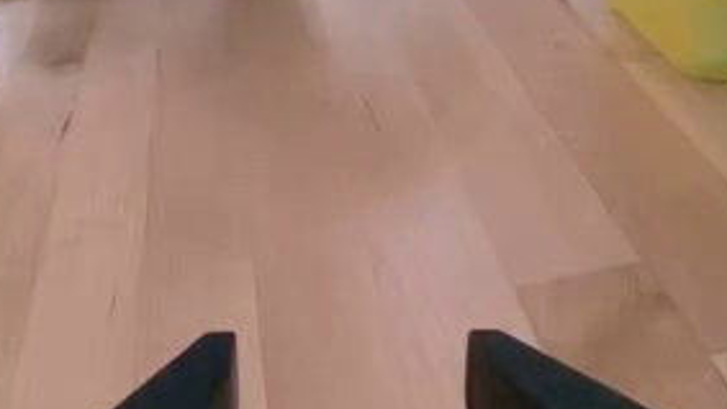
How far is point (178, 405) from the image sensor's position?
0.078 m

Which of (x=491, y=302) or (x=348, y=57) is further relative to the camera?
(x=348, y=57)

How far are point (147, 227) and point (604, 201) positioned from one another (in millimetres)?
195

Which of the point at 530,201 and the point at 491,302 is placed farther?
the point at 530,201

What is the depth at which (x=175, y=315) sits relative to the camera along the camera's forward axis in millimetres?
319

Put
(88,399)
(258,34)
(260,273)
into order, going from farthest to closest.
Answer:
1. (258,34)
2. (260,273)
3. (88,399)

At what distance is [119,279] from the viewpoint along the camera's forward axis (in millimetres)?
341

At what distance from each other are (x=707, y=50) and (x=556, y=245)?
13.4cm

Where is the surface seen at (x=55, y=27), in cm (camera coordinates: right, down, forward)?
(-22.3, -12.8, 58.5)

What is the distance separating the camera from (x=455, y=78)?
435 mm

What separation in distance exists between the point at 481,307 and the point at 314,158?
0.127 meters

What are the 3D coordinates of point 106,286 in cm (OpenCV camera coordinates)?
(-10.8, 3.4, 33.9)

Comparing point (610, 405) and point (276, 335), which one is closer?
point (610, 405)

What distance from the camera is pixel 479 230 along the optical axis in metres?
0.336

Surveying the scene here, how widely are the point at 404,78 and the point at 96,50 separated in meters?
0.222

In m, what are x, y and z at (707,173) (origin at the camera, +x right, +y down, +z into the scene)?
(0.136, -0.012, 0.345)

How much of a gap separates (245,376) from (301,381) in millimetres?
21

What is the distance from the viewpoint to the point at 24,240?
0.374m

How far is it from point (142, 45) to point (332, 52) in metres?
0.135

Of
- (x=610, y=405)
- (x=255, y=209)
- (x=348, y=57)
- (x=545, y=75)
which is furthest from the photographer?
(x=348, y=57)

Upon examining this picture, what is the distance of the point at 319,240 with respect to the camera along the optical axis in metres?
0.344

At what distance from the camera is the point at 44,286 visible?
345mm

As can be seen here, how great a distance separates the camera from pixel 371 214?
35.3cm
